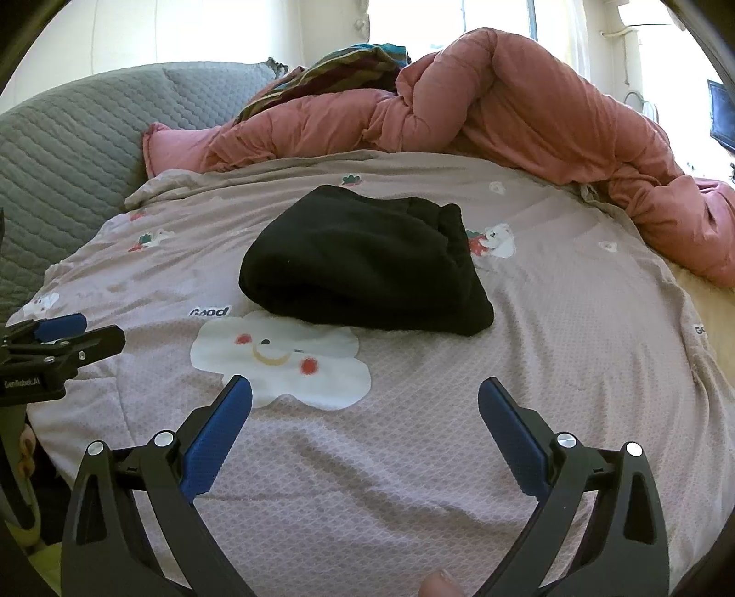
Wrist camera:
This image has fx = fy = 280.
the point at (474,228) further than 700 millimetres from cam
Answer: No
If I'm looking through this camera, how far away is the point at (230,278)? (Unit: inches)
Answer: 11.6 inches
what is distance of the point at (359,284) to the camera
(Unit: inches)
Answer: 7.6 inches
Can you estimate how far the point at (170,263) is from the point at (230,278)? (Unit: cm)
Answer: 14.9 centimetres
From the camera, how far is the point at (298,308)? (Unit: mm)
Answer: 223 millimetres
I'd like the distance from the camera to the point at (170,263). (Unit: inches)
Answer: 13.6 inches
